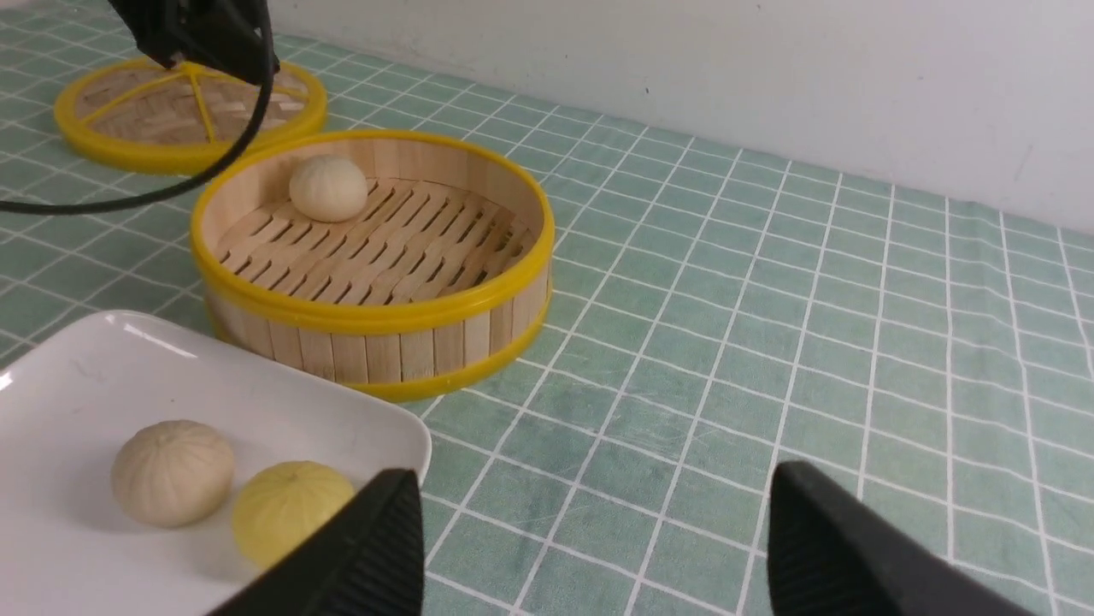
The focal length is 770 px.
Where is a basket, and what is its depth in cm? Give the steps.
Position in the image: (317, 285)
Opposite edges: (193, 253), (550, 275)
Size in the image = √((550 − 193)² + (275 − 253)²) = 358 px
Real size ≈ 20.7 cm
Depth = focal length × real size / size in the image = 770 × 20.7 / 358 = 44.5 cm
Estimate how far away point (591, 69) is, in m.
0.778
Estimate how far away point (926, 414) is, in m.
0.488
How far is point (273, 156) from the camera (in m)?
0.539
